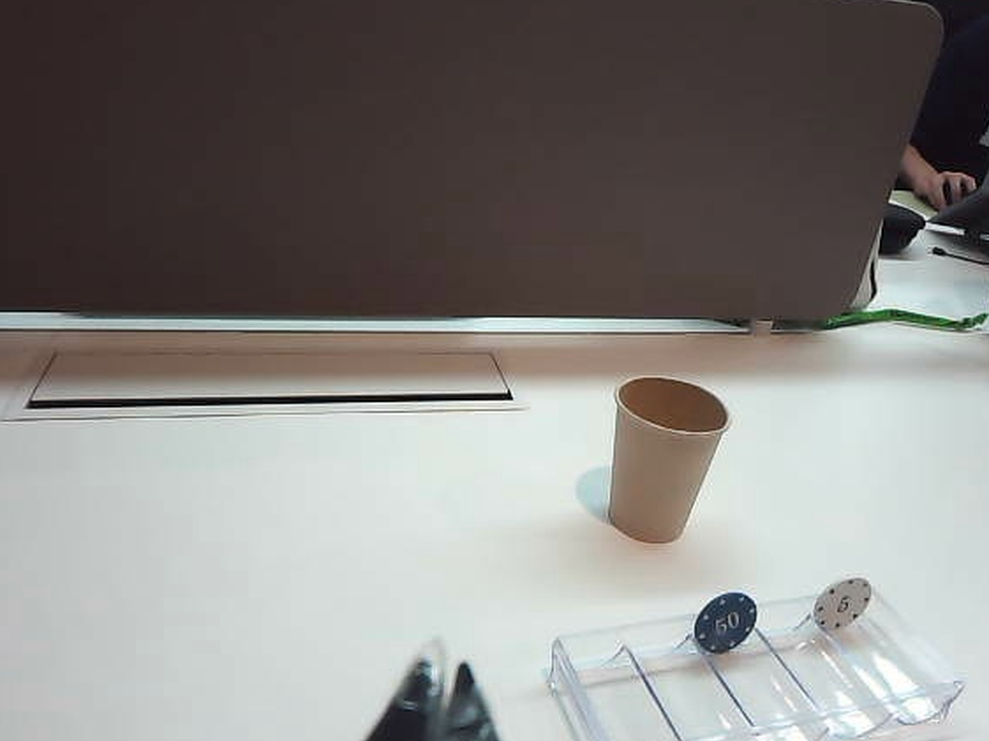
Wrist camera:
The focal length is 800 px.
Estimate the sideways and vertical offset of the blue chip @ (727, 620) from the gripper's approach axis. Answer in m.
right: 0.12 and down: 0.25
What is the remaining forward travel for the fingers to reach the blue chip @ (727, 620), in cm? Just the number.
25
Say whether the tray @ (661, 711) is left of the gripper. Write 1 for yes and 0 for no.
0
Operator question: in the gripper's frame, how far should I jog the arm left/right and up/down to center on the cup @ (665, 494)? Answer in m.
right: 0.10 and down: 0.23
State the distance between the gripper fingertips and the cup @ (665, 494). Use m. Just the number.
0.42
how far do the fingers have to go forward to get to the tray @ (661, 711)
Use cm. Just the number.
21
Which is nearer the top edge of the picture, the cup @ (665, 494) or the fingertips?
the cup @ (665, 494)
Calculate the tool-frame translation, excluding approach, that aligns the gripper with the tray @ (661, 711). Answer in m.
right: 0.08 and down: 0.26
